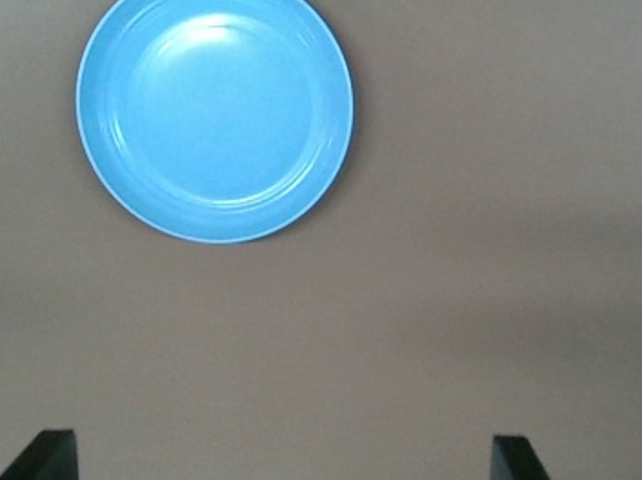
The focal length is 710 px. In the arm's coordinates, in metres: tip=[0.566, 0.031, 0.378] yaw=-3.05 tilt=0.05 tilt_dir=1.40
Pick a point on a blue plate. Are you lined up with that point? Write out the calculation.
Blue plate: pixel (213, 79)
Spot straight below the gripper: (325, 191)
Gap right in the image ≈ -0.080 m
Gap up in the image ≈ 0.086 m
Image right, in the arm's axes = (cos(yaw), sin(yaw)) = (cos(-3.05), sin(-3.05)) = (-0.996, -0.091)
Image up, in the arm's axes = (-sin(yaw), cos(yaw)) = (0.091, -0.996)
Move = gap right × image right + gap up × image up = -0.080 × (-0.996, -0.091) + 0.086 × (0.091, -0.996) = (0.088, -0.078) m
Goal = tip + move = (0.566, 0.031) + (0.088, -0.078) = (0.654, -0.047) m
Length of the move = √(0.088² + (-0.078)²) = 0.118 m
Lined up (within 0.02 m)? 0.118 ≥ 0.02, so no
